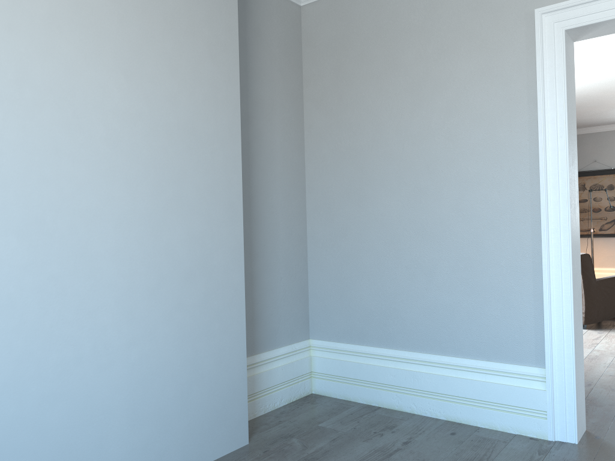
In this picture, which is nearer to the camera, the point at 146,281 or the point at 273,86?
the point at 146,281

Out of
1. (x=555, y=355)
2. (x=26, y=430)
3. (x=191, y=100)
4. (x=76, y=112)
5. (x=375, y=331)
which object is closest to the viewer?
(x=26, y=430)

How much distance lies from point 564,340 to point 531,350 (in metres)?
0.18

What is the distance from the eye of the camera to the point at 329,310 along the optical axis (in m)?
3.56

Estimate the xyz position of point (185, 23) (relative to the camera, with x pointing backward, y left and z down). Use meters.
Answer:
(-2.50, 0.57, -0.95)

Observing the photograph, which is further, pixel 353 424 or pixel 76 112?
pixel 353 424

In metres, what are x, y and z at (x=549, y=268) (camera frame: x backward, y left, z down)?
(-2.70, -1.23, 0.21)

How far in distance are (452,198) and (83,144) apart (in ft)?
6.44

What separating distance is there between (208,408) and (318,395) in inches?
46.0

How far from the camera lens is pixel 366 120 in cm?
338

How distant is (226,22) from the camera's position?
2714mm

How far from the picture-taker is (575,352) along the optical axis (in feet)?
8.71

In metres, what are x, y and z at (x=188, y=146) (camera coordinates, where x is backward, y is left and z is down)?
(-2.49, 0.56, -0.38)

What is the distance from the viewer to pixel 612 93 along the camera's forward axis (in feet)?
22.1

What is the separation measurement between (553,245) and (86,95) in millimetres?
2282

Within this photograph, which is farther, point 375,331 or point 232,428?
point 375,331

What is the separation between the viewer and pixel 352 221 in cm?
344

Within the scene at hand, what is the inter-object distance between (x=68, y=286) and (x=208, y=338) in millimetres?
765

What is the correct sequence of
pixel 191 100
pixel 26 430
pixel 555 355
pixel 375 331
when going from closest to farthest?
pixel 26 430 < pixel 191 100 < pixel 555 355 < pixel 375 331

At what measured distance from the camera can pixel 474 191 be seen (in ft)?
9.71

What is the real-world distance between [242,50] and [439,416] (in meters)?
2.44

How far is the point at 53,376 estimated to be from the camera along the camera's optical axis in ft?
6.41

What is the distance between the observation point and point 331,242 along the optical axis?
354 centimetres
